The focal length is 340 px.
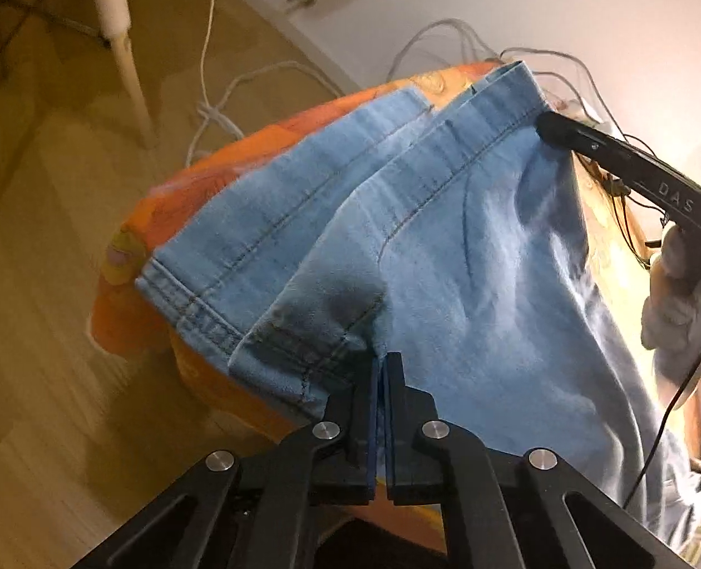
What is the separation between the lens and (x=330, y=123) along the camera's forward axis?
165 millimetres

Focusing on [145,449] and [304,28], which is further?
[304,28]

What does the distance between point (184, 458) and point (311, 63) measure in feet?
2.58

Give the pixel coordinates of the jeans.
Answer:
[443,249]

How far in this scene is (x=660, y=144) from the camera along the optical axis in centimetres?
36.8

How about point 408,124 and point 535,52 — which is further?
point 535,52

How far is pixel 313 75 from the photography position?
638mm

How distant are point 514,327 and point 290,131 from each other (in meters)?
0.15

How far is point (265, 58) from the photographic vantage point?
0.60 m

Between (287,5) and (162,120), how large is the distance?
440mm

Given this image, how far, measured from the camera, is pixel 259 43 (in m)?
0.60

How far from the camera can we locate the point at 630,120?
382mm

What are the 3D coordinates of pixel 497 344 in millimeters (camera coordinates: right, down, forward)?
(71, 30, 154)

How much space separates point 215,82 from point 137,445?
0.62 metres

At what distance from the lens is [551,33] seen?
1.239ft

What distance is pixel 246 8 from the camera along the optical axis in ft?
2.04

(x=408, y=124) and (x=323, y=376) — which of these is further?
(x=408, y=124)

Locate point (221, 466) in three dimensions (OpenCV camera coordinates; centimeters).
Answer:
(-2.8, 3.9, 6.2)
